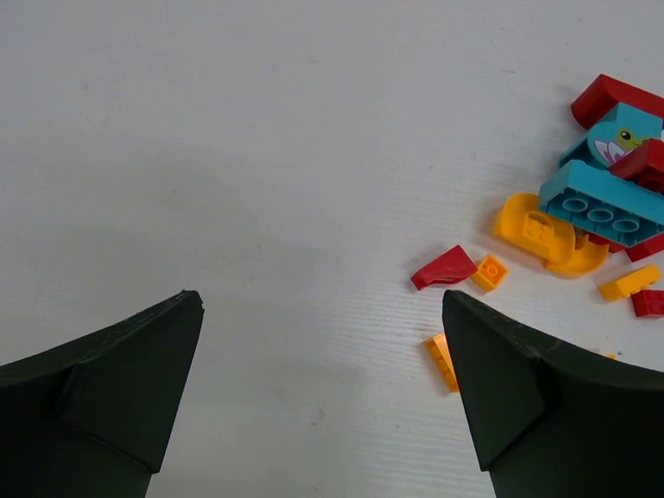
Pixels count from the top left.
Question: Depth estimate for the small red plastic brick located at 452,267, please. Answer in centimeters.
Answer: 23.4 cm

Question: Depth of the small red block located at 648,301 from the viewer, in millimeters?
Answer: 247 mm

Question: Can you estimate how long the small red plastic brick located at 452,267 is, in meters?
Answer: 0.034 m

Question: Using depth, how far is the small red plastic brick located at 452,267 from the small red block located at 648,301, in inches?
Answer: 5.0 in

